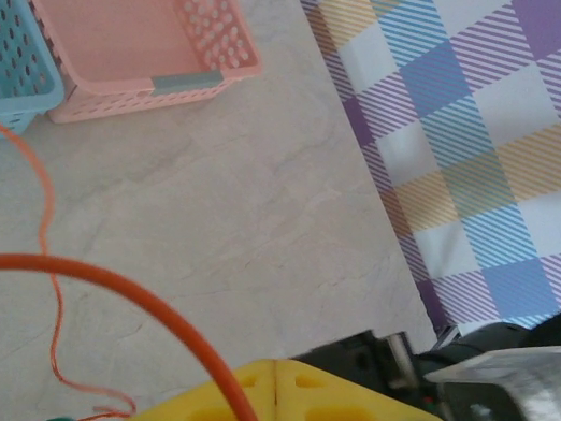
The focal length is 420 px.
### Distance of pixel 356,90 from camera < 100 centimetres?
Yes.

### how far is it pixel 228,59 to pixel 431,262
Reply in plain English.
49.0 centimetres or so.

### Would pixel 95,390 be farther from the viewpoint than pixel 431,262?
No.

